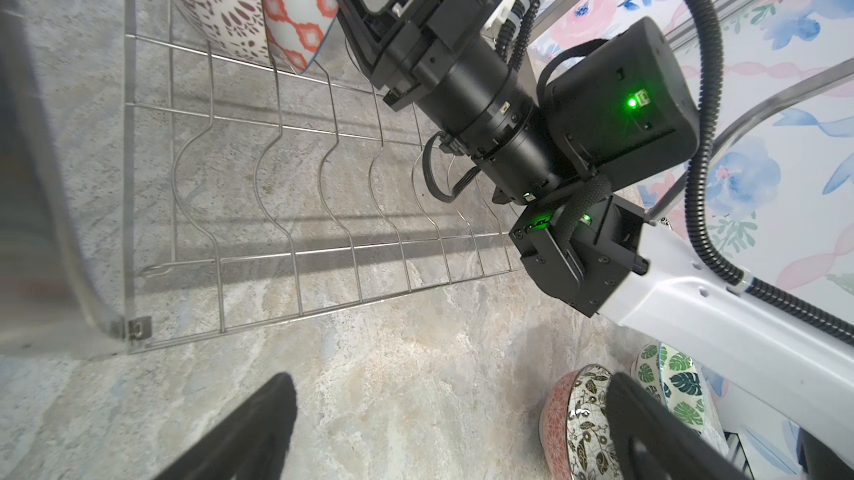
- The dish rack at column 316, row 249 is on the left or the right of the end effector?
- Left
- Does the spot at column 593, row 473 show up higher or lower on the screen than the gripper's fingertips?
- Lower
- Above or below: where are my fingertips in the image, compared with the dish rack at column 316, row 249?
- Below
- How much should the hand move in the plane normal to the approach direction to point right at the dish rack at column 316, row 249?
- Left: 10.4 centimetres, down: 5.3 centimetres
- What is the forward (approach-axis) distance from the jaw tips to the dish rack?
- 14.7 centimetres
